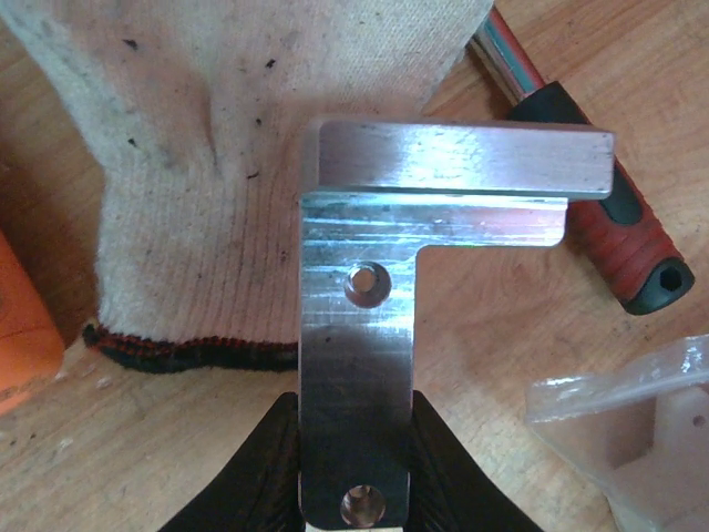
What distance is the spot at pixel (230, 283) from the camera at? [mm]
113
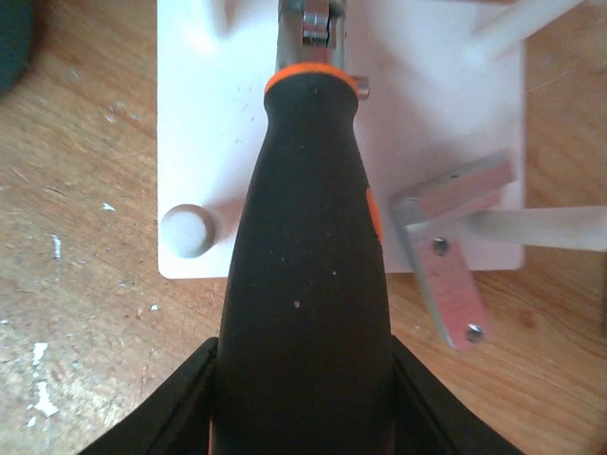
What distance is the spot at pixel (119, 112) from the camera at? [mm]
155
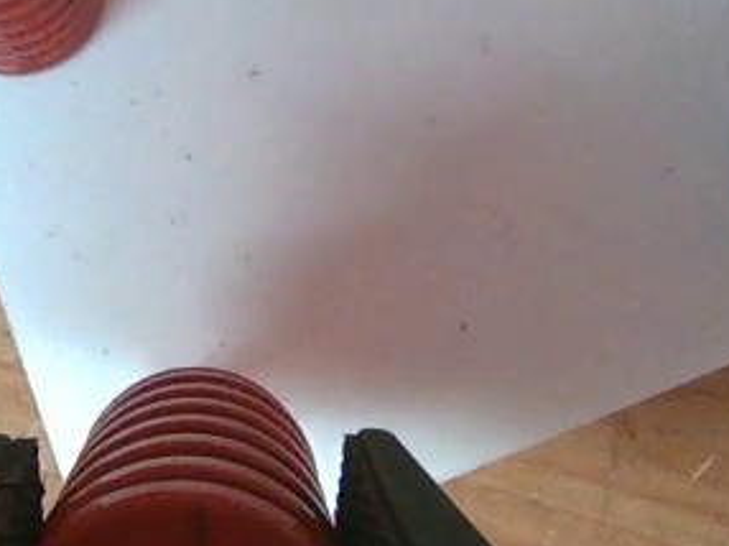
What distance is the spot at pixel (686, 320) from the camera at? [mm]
179
